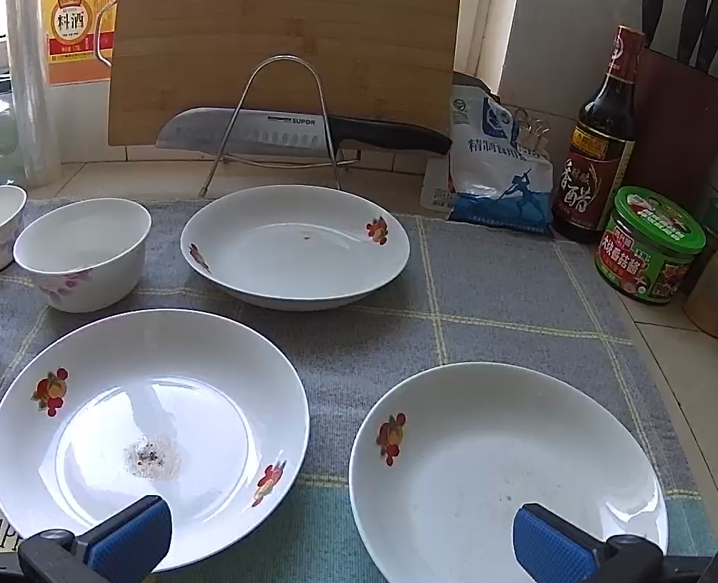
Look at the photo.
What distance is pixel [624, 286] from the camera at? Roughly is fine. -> 478 mm.
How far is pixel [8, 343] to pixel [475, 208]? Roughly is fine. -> 444 mm.
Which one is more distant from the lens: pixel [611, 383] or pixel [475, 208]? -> Pixel [475, 208].
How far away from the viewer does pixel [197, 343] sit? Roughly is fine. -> 323 mm.
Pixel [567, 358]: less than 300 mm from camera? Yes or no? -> No.
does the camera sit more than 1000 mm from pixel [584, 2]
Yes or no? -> No.
